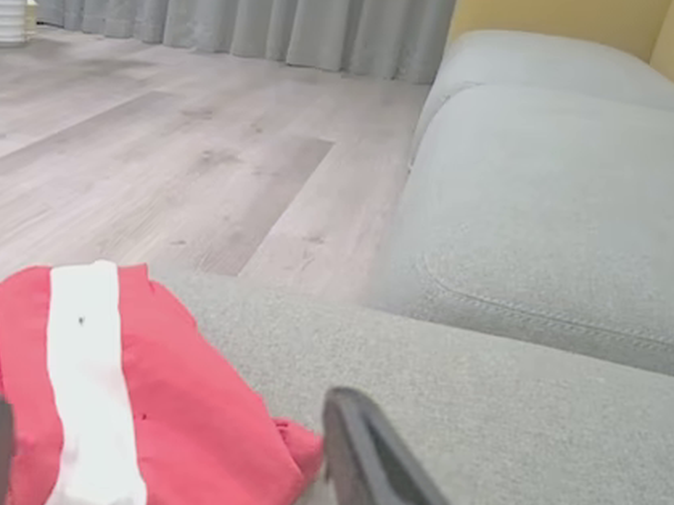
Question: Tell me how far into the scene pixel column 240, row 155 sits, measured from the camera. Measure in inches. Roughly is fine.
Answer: Close to 89 inches.

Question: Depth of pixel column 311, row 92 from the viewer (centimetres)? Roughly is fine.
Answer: It's 331 centimetres away.

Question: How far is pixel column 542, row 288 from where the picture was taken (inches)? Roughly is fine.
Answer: About 28 inches from the camera.

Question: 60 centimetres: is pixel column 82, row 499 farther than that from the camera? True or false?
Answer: false

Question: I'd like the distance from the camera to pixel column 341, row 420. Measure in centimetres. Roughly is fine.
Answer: About 10 centimetres from the camera.

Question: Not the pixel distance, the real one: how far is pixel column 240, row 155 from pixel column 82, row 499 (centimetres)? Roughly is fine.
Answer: About 204 centimetres apart.

